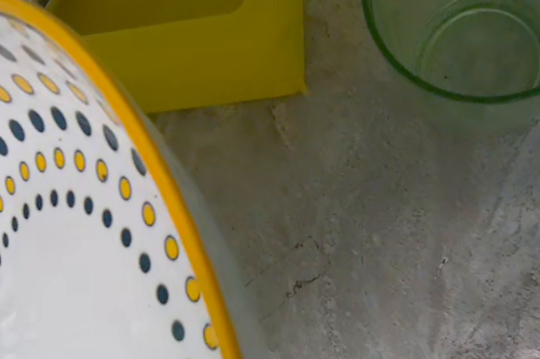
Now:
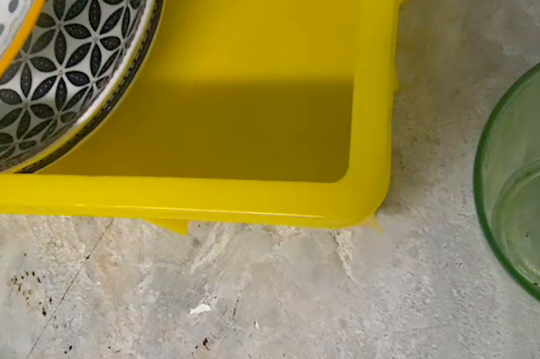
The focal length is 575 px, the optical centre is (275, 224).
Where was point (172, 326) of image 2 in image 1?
hidden
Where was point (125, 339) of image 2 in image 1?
hidden
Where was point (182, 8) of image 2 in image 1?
out of view
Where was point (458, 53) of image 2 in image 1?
out of view
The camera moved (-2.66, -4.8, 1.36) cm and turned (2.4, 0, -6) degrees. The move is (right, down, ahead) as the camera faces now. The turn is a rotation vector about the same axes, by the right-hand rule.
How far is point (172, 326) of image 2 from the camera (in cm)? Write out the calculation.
Same point in image 1: hidden, so can't triangulate
Depth by eye ≈ 29.6 cm
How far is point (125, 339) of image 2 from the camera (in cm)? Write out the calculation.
Same point in image 1: hidden, so can't triangulate
Depth by eye ≈ 30.3 cm
